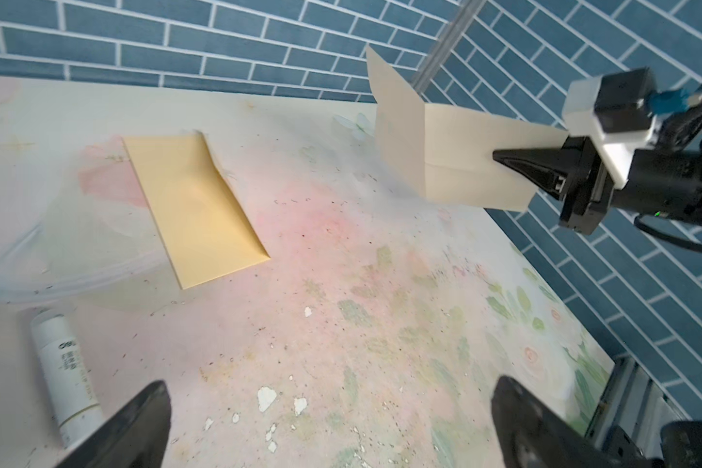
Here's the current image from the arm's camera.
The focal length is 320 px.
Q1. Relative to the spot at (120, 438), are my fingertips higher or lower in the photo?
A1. higher

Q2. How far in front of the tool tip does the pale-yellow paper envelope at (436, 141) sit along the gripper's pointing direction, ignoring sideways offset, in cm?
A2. 29.9 centimeters

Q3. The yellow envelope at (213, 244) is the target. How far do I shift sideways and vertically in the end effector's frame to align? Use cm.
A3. 13.5 centimeters left and 12.9 centimeters down

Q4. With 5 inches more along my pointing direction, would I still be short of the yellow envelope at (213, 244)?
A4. yes

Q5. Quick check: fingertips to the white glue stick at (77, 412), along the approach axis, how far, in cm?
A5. 8.9 centimeters

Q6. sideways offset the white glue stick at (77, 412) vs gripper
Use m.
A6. 0.180 meters left

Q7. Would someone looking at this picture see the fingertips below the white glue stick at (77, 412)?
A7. no

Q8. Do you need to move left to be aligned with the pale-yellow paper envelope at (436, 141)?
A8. no

